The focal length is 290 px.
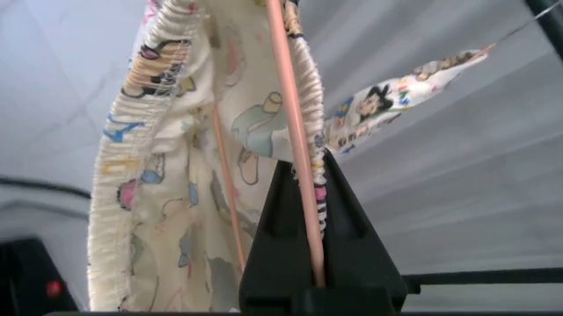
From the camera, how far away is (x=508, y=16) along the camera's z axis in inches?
29.91

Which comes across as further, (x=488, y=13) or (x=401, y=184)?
(x=401, y=184)

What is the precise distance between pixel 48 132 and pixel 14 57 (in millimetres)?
286

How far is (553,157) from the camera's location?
784 mm

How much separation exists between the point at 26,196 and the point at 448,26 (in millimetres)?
1396

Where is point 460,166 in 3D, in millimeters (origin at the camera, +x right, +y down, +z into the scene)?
(616, 28, 957)

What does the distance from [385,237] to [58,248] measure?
120.8 cm

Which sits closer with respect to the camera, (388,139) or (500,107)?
(500,107)

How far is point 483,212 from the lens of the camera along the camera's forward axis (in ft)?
3.173

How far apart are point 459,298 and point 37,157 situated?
1.697 metres

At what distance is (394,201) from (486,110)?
1.621 ft

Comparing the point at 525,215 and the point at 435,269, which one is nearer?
the point at 525,215

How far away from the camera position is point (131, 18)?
126.0 centimetres

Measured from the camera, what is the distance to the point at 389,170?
1.151 metres

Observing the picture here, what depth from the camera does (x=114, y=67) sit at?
1.148 metres

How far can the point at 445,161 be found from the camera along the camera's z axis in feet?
3.228

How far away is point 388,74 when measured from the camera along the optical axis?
1.036 metres

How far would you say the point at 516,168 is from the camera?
85.0 cm

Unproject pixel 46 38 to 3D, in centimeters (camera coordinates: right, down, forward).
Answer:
(-85.8, -44.4, 103.9)

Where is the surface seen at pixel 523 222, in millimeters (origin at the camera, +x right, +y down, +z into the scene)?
(785, 207, 898)

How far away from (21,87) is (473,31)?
1.450 metres
